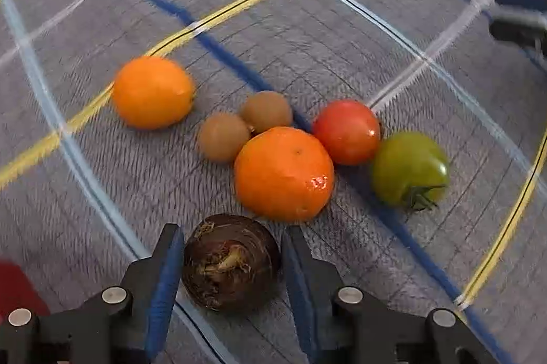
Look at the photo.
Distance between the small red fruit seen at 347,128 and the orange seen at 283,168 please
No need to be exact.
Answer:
Straight line: 4 cm.
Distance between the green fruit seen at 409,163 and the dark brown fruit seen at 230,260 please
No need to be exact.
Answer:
Straight line: 8 cm.
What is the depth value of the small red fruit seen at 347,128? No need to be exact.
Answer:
The small red fruit seen at 347,128 sits about 13 cm away.
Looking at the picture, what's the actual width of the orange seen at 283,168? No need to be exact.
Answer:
Maybe 4 cm.
